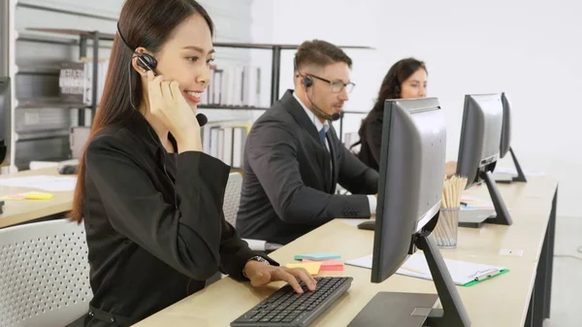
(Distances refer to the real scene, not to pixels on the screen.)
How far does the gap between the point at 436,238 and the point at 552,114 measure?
16.3 feet

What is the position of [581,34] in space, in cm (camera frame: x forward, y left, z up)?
(654, -249, 111)

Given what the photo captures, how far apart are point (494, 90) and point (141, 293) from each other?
18.7 ft

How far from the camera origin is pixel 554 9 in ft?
21.6

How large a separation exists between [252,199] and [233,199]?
242mm

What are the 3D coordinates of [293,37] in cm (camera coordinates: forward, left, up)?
(738, -2, 122)

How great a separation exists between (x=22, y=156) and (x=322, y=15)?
11.4 ft

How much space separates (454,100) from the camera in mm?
6934

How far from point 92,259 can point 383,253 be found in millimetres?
669

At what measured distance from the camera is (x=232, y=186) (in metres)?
3.11

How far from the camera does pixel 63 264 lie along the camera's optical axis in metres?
1.91

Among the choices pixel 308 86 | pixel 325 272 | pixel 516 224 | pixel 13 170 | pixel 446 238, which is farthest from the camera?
pixel 13 170

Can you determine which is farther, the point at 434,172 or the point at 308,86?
the point at 308,86

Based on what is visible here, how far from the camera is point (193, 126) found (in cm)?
158

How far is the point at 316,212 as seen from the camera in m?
2.66

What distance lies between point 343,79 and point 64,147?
8.44 ft

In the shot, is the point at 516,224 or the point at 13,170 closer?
the point at 516,224

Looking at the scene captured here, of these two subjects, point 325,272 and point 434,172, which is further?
point 325,272

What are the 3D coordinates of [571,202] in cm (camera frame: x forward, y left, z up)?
(682, -251, -35)

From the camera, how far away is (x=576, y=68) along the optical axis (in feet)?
21.6

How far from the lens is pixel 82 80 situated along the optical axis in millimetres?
4750

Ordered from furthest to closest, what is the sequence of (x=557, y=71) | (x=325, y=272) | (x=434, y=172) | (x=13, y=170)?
(x=557, y=71)
(x=13, y=170)
(x=325, y=272)
(x=434, y=172)

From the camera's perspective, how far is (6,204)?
9.06 ft
